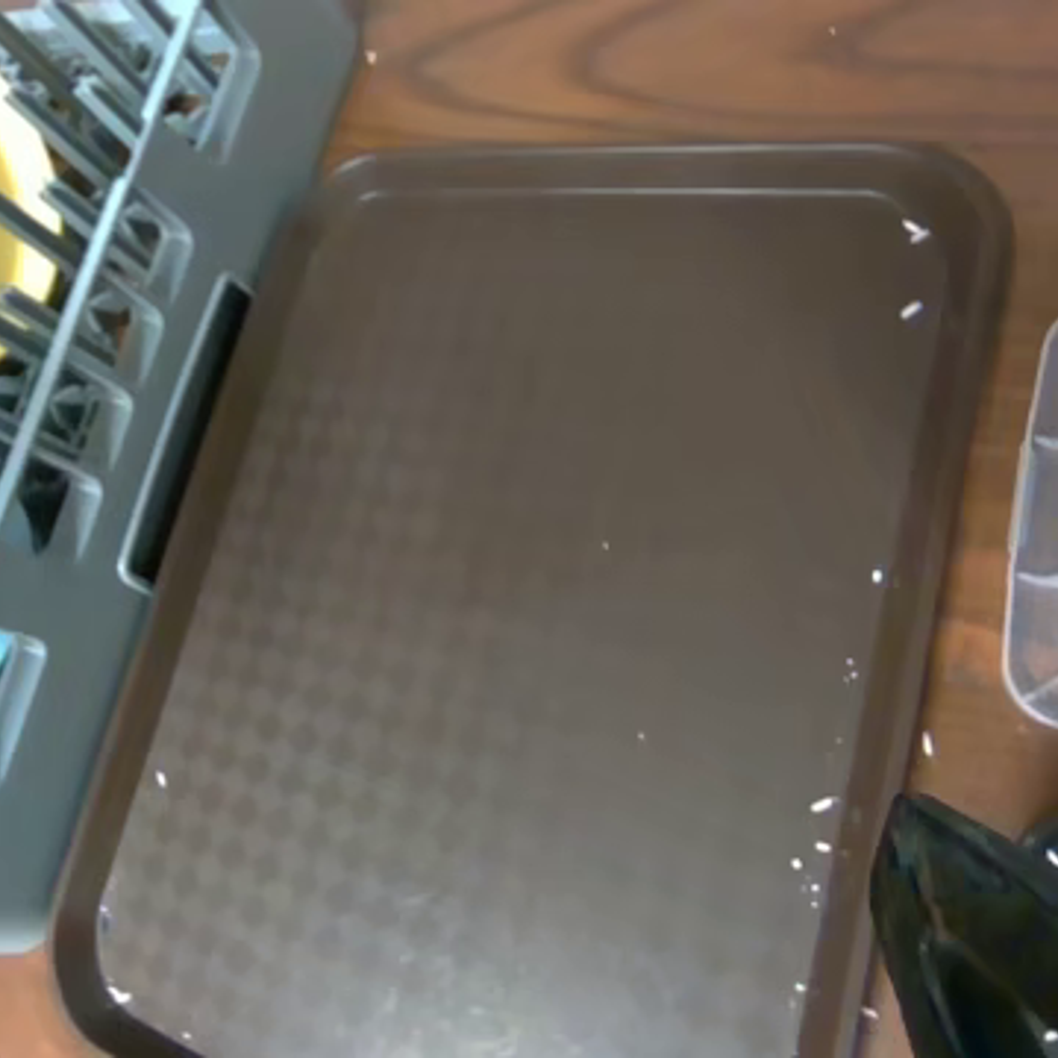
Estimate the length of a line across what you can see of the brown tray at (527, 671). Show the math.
Physical size ≈ 29.8 cm
Edge pixels: (177, 535), (922, 679)
Size in pixels = √((922 - 177)² + (679 - 535)²) = 759 px
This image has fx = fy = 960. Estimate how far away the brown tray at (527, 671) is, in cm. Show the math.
Depth = focal length · physical size / size in pixels = 960 · 29.8 / 759 = 37.7 cm
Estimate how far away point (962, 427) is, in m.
0.317
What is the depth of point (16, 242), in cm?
48.8
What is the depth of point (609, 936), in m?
0.319
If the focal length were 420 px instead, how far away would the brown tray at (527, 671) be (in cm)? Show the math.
Depth = focal length · physical size / size in pixels = 420 · 29.8 / 759 = 16.5 cm
